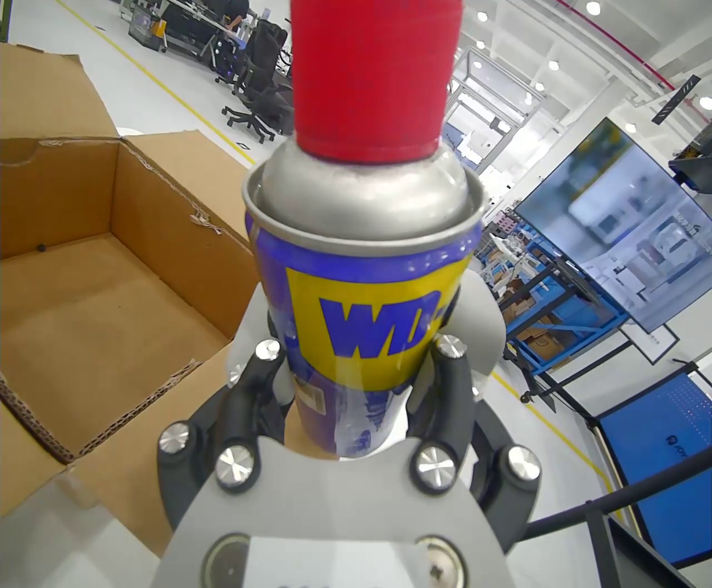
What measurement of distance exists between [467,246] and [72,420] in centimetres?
37.3

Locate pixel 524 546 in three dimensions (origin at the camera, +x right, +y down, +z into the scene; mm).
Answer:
(893, 1340, 1203)

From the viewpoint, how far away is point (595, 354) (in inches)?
99.16

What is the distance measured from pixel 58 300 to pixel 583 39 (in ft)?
18.050

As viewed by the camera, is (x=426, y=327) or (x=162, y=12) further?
(x=162, y=12)

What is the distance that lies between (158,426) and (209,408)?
0.377 feet

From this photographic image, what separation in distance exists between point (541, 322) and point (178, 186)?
3.212 metres

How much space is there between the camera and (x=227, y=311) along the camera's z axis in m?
0.368

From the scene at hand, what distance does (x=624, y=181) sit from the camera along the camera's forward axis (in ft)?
5.532

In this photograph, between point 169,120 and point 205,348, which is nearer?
point 205,348

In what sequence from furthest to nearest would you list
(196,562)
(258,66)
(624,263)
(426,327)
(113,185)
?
(258,66) → (624,263) → (113,185) → (426,327) → (196,562)

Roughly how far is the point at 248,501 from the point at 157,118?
2.840 m

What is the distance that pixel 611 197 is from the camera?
5.728ft

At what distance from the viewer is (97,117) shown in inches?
12.15

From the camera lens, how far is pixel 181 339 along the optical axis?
1.156ft

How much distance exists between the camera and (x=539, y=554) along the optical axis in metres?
1.208

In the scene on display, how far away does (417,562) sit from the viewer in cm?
4.3

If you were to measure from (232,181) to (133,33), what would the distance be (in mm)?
4633

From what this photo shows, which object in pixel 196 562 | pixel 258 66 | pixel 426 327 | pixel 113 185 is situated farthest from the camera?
pixel 258 66

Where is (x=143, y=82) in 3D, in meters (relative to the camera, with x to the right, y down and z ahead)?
(-1.918, -1.868, 2.321)

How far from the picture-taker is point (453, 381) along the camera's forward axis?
7.6 centimetres

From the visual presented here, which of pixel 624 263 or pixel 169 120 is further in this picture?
pixel 169 120

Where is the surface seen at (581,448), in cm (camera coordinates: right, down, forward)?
(212.9, 152.1, 223.0)
